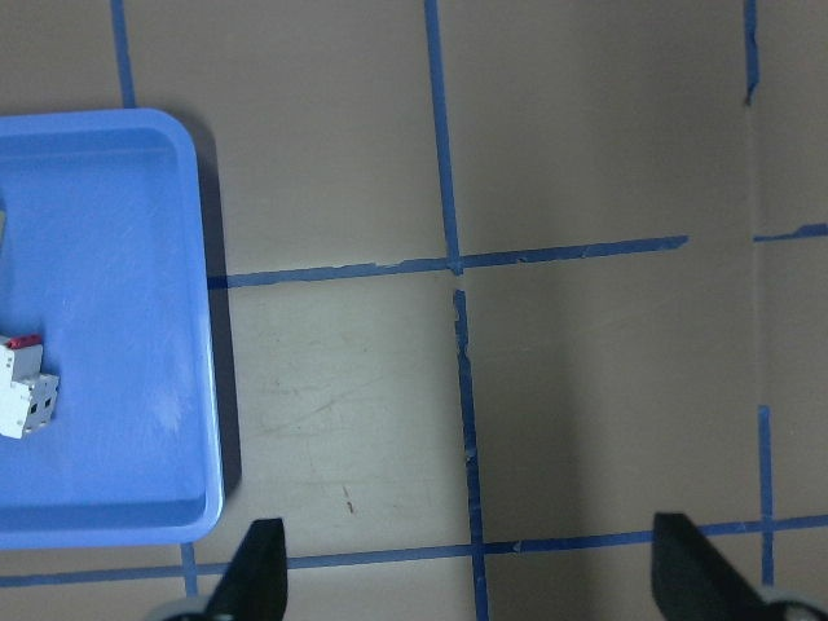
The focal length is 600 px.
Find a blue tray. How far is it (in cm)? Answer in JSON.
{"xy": [101, 252], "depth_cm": 47.0}
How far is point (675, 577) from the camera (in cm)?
13.2
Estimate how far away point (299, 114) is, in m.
0.46
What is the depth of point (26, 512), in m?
0.49
